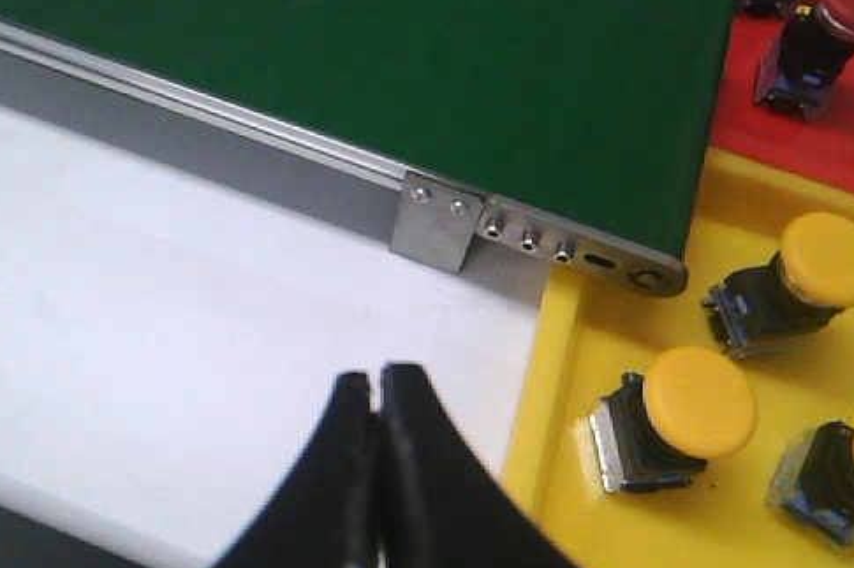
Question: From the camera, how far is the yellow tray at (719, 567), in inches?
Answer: About 13.3 inches

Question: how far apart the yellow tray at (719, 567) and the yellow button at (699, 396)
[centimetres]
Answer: About 9.2 centimetres

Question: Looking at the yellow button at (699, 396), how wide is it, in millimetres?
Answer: About 36 millimetres

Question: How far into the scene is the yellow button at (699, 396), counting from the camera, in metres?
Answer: About 0.293 metres

